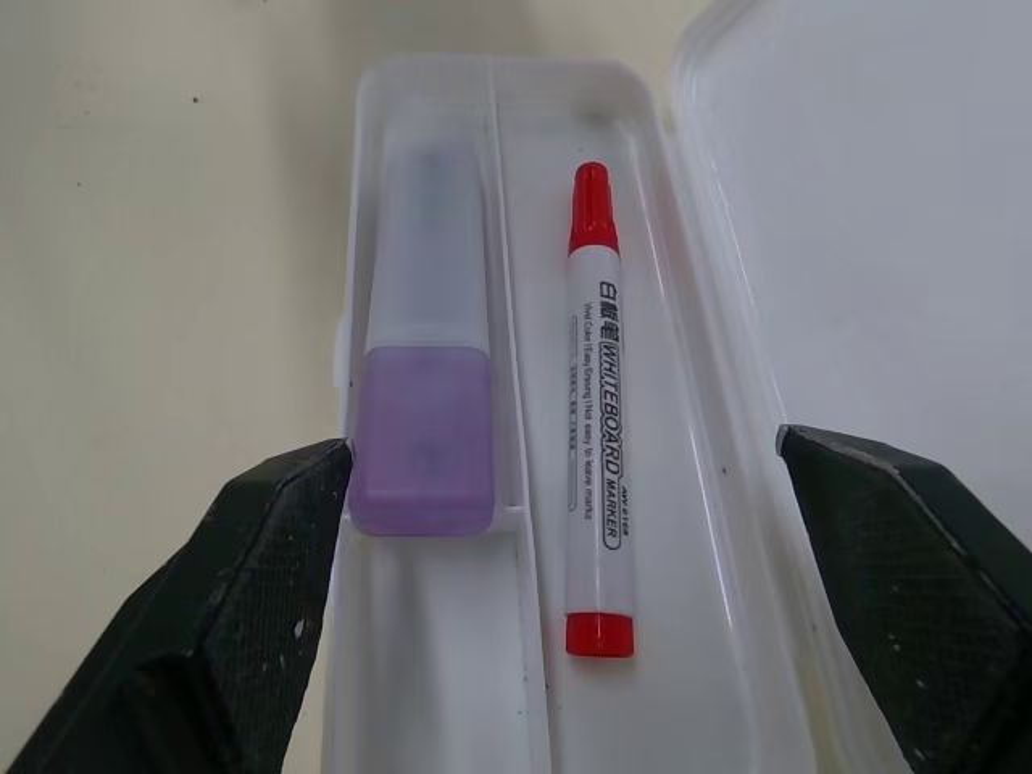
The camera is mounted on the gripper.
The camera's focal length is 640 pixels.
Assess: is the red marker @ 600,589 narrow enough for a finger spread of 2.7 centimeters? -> yes
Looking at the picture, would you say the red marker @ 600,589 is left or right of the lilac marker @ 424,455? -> right
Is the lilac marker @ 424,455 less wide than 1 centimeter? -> no
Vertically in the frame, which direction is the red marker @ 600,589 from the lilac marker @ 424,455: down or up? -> down
